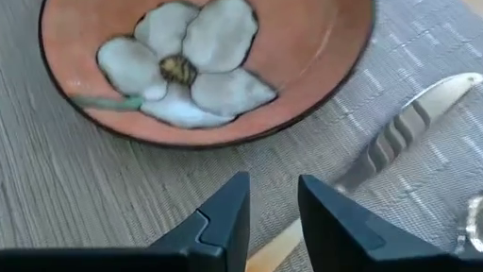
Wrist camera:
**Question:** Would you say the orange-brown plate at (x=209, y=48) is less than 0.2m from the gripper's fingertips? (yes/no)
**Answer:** yes

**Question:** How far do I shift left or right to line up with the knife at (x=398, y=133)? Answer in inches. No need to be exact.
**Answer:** It's 3in right.

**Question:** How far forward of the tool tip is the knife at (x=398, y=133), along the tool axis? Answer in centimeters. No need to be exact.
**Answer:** Around 7cm to go.

